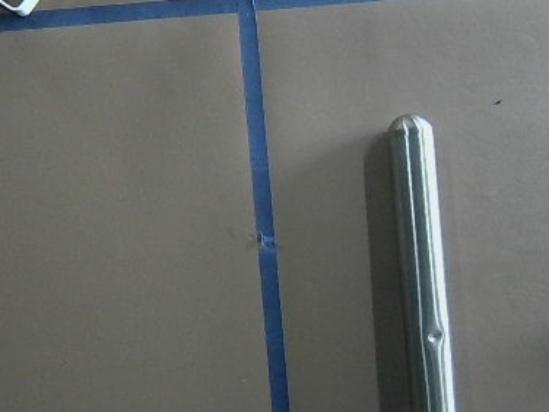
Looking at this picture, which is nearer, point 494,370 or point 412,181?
point 412,181

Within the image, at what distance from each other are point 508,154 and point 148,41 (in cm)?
21.1

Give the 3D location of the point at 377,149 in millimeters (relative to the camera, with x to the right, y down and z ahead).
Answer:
(57, -32, 382)

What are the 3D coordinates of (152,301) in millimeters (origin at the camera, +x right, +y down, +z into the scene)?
(-68, 53, 377)

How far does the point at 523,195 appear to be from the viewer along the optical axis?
1.273ft

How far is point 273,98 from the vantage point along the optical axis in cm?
37.7

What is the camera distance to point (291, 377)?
38.3 cm

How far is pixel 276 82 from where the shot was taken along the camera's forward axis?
377 mm

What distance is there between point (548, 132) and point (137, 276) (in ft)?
0.799

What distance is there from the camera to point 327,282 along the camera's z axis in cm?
38.3

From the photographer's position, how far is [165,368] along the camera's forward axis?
37.9 cm

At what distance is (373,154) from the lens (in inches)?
15.02

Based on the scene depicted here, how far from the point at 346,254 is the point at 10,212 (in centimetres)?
18.8

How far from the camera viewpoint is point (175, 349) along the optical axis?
379 millimetres

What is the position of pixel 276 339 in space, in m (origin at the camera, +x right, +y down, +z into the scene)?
(0.001, 0.074, 0.382)

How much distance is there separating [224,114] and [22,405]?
19.6 centimetres

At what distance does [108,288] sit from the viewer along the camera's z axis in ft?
1.231

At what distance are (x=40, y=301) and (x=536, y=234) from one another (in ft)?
0.917

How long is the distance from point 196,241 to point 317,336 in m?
0.086
